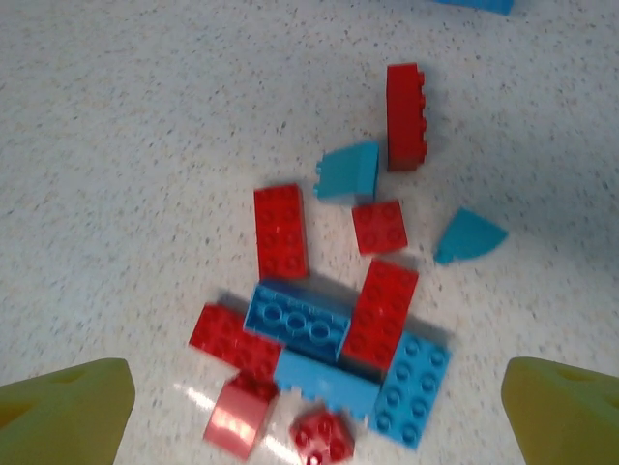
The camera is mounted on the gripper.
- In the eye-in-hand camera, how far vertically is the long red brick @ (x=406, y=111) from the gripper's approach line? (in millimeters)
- 37 millimetres up
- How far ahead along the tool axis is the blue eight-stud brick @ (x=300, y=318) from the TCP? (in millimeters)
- 128 millimetres
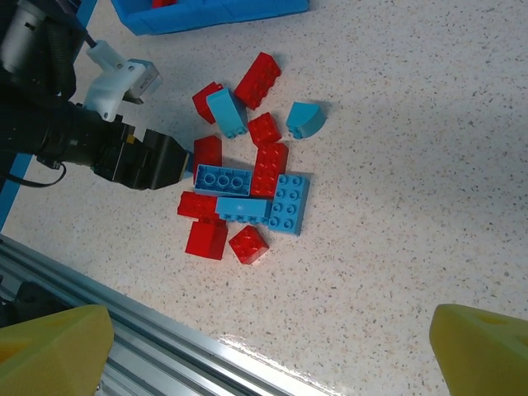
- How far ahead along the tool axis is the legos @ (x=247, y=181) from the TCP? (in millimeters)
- 281 millimetres
